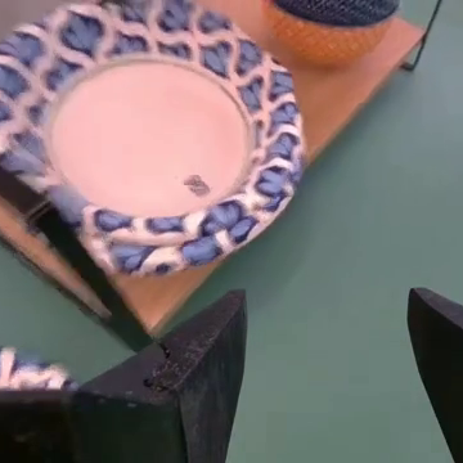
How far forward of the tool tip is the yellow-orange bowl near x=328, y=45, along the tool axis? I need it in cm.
Something like 28.1 cm.
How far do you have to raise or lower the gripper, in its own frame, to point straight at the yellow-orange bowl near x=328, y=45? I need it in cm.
It's 8.6 cm up.
